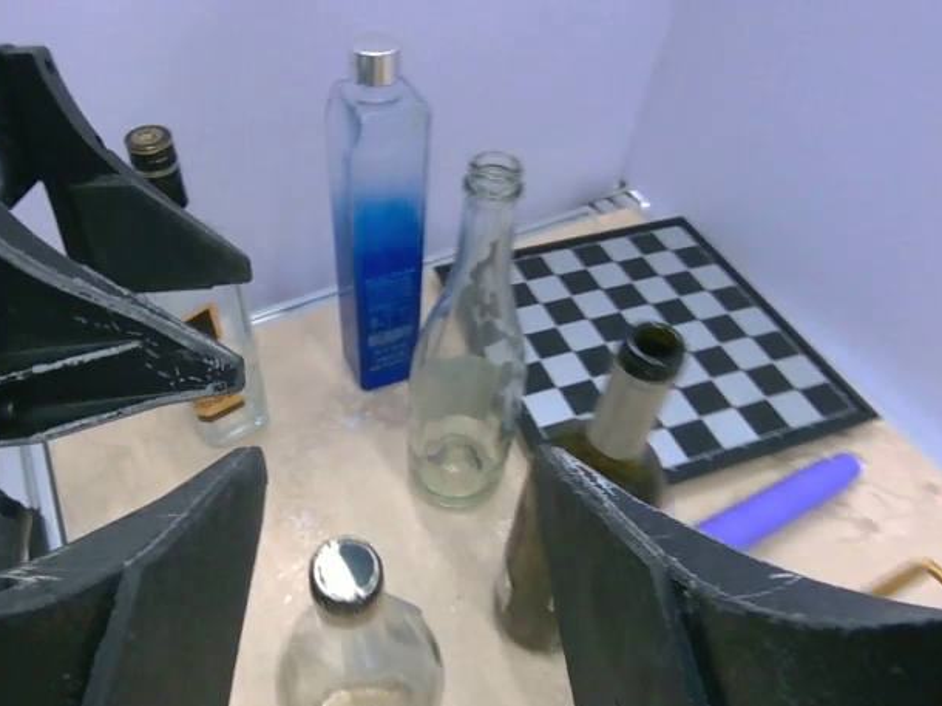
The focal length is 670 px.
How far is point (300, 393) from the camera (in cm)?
63.4
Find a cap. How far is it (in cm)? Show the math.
Position in the image: (343, 567)
Edges: (345, 536), (345, 615)
Apparent size = 615 - 536 = 79 px
True size: about 2.8 cm
Distance from the camera = focal length * true size / apparent size = 670 * 2.8 / 79 = 23.7 cm
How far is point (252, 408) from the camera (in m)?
0.589
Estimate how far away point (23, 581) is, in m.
0.079
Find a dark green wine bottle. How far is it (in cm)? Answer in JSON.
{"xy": [606, 441], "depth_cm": 31.9}
